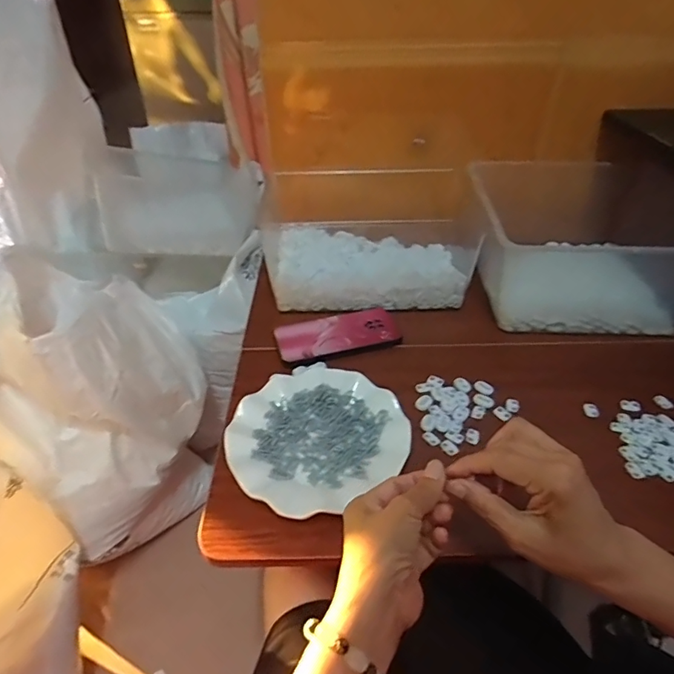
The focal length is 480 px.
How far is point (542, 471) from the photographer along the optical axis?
32.5 cm

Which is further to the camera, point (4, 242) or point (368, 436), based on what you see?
point (4, 242)

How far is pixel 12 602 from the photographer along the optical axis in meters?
0.659

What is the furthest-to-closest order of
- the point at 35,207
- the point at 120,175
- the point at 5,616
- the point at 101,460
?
the point at 120,175 > the point at 35,207 > the point at 101,460 > the point at 5,616

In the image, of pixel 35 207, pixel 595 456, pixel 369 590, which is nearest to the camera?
pixel 369 590

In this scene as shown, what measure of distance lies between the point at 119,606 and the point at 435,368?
2.468ft

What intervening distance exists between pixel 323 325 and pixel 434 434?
0.217 meters

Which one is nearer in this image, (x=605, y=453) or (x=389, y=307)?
(x=605, y=453)

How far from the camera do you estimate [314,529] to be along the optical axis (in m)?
0.439

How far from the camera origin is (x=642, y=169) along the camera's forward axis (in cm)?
71.8

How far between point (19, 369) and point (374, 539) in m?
0.615

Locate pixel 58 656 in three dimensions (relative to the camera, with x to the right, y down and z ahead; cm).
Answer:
(-39.2, 45.0, 68.2)

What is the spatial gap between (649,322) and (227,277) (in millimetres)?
709

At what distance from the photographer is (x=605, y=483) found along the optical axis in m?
0.469

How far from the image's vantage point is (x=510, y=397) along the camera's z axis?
56.3 centimetres

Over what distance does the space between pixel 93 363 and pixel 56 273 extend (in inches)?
12.15

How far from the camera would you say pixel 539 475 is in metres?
0.324

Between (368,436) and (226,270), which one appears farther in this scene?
(226,270)

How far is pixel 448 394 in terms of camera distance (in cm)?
56.5

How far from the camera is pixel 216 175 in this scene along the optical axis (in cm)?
108.2

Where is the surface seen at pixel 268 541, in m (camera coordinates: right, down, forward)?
(-0.061, 0.183, 0.433)

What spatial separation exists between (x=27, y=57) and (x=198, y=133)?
40.2 cm

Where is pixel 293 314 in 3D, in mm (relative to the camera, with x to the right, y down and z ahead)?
(-62, -32, 686)
